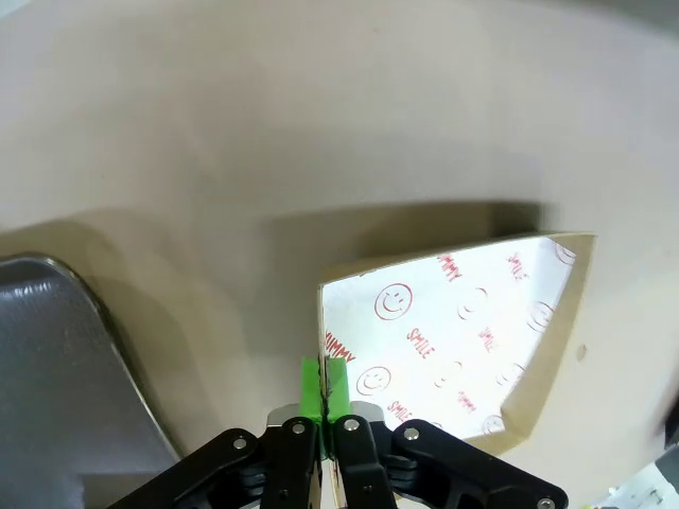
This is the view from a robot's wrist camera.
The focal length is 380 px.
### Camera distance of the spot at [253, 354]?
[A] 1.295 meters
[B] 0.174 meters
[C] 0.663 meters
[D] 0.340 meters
[B] 0.174 meters

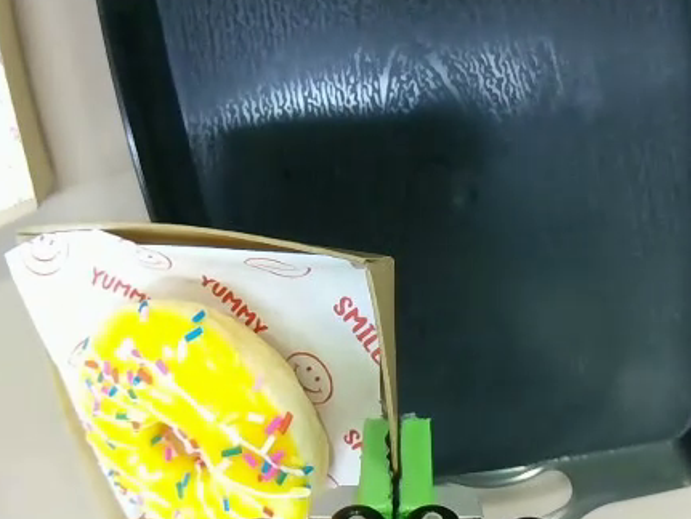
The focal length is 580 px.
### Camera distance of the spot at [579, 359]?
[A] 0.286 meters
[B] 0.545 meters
[A] 0.286 meters

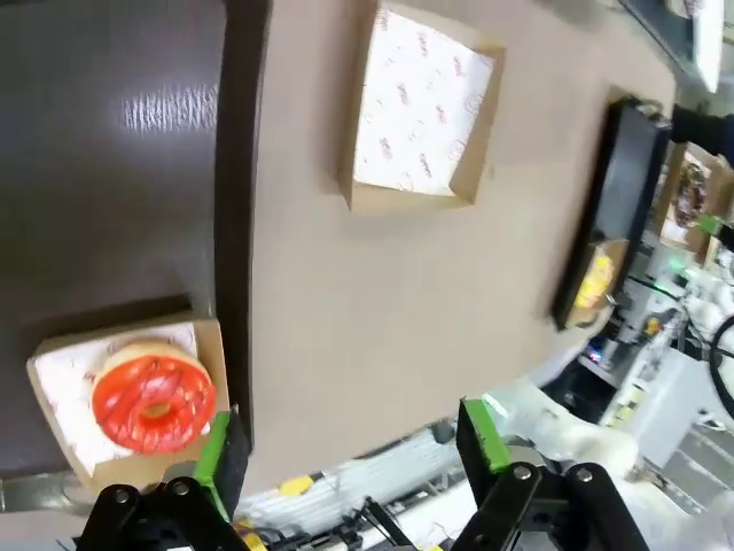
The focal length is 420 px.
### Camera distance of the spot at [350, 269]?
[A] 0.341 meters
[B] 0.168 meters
[A] 0.341 meters

